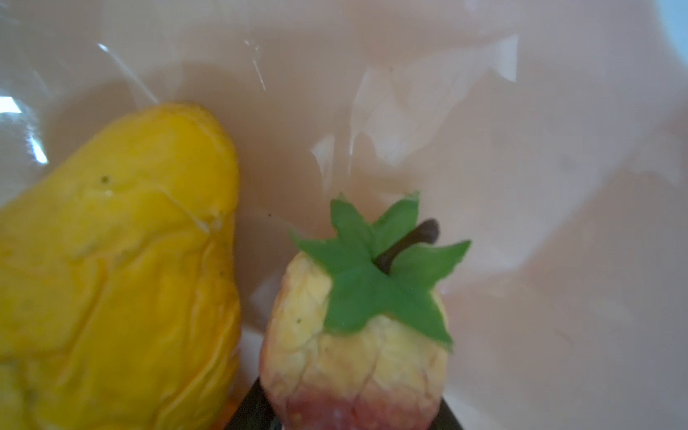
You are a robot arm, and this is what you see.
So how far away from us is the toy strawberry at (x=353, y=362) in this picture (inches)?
2.5 in.
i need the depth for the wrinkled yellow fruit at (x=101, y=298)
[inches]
2.3 in.
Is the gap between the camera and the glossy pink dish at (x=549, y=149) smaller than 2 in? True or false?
False.
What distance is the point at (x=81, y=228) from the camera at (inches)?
2.3 in.
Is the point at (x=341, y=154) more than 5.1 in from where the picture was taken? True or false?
False.
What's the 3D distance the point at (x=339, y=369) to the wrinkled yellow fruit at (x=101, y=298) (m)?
0.053 m.
